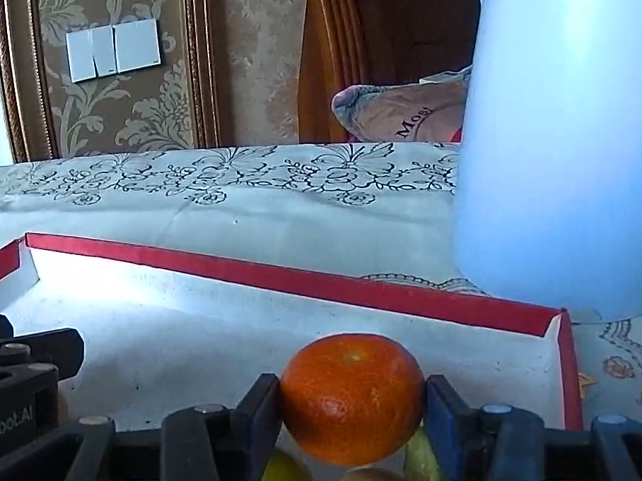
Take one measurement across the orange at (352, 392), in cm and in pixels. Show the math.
Real span ≈ 3.6 cm
Edges: (352, 333), (352, 465)
Apparent span = 465 - 333 = 132 px
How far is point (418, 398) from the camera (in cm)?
13.5
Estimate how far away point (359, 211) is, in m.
0.394
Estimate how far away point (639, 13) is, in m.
0.208
